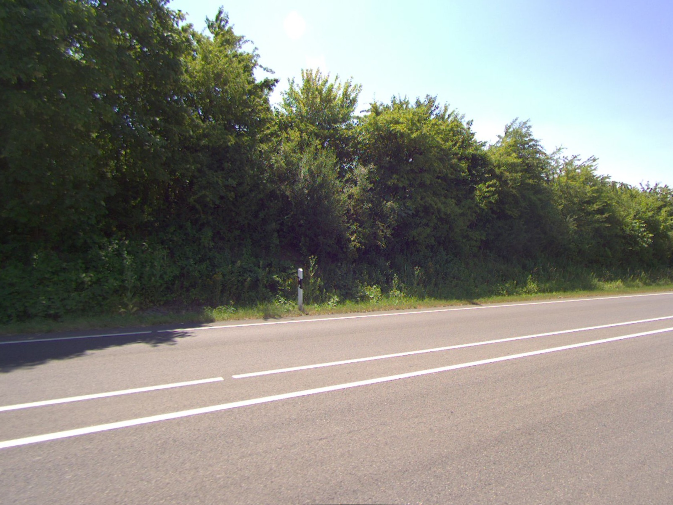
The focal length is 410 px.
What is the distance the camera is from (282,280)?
40.8 ft

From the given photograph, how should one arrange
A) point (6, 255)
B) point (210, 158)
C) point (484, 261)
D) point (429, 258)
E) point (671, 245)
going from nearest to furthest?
1. point (6, 255)
2. point (210, 158)
3. point (429, 258)
4. point (484, 261)
5. point (671, 245)

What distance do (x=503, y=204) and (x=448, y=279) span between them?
6.86 metres

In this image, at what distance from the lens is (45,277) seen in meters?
10.4

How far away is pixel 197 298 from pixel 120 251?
2652 mm

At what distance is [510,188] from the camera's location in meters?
20.3

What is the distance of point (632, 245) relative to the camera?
2698 centimetres

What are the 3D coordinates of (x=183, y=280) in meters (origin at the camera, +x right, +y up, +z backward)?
(-4.31, -0.77, -11.96)

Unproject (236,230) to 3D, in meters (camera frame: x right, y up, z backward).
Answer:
(-3.45, 0.72, -14.58)

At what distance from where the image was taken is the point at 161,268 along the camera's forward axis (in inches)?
463

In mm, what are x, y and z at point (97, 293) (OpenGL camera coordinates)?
(-5923, -990, -10567)

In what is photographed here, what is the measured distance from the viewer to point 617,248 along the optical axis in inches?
1093

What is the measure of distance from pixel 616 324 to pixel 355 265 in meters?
8.40

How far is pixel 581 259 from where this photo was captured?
80.0 feet

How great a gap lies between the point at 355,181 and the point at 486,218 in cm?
741

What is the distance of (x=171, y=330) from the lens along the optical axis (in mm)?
7924

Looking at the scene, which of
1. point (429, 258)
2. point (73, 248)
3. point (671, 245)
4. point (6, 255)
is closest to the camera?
point (6, 255)

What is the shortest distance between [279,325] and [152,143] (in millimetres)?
5810

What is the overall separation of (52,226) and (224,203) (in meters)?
4.62

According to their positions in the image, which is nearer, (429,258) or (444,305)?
(444,305)

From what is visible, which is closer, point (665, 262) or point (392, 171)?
point (392, 171)

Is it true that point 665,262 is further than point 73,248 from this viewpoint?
Yes

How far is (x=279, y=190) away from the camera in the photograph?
14.8m
